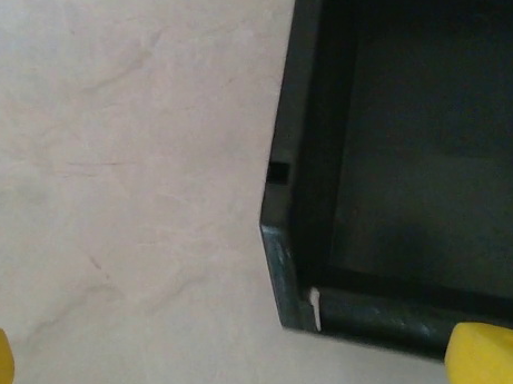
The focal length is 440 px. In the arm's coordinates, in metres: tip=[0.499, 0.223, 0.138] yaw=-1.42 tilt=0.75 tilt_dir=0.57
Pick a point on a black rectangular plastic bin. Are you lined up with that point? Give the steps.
Black rectangular plastic bin: at (422, 209)
Spot straight below the gripper: (300, 317)
Offset right in the image ≈ 0.048 m
Offset up in the image ≈ 0.043 m
Image right, in the arm's axes = (cos(yaw), sin(yaw)) = (cos(-1.42), sin(-1.42)) = (0.150, -0.989)
Image up, in the arm's axes = (-sin(yaw), cos(yaw)) = (0.989, 0.150)
Move = offset right * image right + offset up * image up = 0.048 * (0.150, -0.989) + 0.043 * (0.989, 0.150) = (0.050, -0.041) m
New position = tip + move = (0.499, 0.223) + (0.050, -0.041) = (0.549, 0.182) m
Distance to move = sqrt(0.050^2 + (-0.041)^2) = 0.065 m
Lined up (within 0.02 m)? 0.065 >= 0.02, so no
